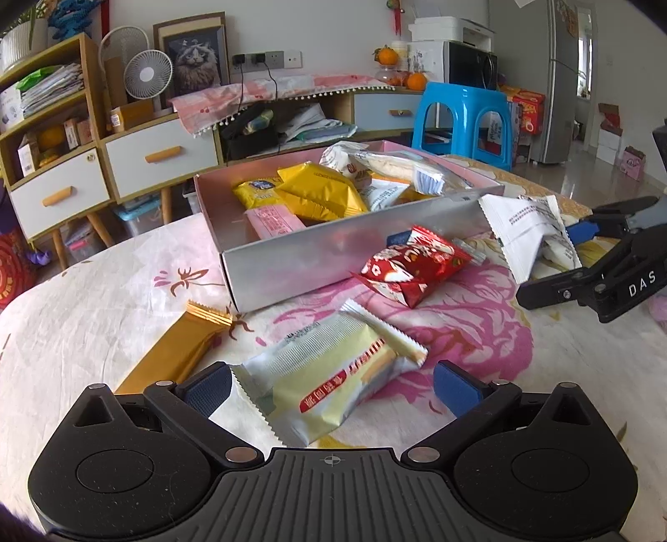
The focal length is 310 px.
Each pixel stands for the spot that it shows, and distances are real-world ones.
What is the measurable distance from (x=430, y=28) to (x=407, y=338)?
1638mm

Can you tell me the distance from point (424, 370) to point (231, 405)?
0.102m

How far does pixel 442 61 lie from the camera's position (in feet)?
3.615

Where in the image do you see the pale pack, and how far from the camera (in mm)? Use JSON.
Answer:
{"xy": [329, 375], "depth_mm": 142}

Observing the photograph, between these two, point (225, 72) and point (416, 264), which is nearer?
point (416, 264)

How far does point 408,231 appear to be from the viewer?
21.5 cm

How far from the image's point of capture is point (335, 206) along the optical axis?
228 millimetres

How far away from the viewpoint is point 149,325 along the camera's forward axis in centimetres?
19.2

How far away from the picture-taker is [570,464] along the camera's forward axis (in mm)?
45

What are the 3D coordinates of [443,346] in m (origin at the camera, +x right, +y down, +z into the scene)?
(0.061, 0.032, 0.165)

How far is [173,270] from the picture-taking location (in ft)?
0.801

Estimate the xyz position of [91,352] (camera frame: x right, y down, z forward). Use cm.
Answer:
(-17.5, 4.6, 17.0)

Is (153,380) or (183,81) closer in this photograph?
(153,380)

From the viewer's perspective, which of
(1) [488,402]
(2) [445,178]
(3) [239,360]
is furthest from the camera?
(2) [445,178]

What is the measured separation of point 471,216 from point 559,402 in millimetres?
202

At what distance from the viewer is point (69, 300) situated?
21.5cm

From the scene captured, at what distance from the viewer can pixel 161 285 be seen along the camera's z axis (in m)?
0.227

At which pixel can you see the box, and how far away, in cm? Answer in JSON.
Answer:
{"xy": [292, 267], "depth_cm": 18.8}

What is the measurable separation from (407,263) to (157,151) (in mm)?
972
